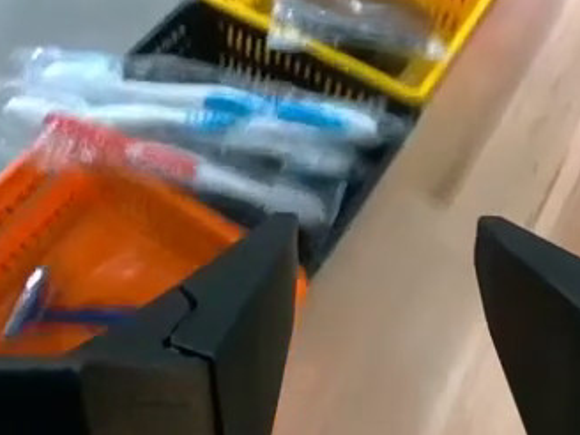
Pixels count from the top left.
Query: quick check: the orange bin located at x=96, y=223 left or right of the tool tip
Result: Left.
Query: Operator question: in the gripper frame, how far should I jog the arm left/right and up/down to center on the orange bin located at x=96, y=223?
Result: Left: 14.3 cm, down: 8.9 cm.
